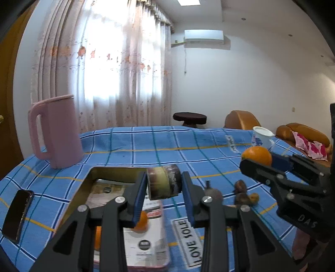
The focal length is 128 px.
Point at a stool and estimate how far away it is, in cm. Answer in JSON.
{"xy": [189, 118], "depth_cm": 208.7}
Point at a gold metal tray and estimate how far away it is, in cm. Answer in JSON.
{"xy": [92, 173], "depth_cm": 24.7}
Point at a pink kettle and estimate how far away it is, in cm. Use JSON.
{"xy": [56, 132], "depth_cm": 27.1}
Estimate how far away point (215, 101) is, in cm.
232.4
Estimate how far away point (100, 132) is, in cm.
44.9
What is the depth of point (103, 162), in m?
0.353
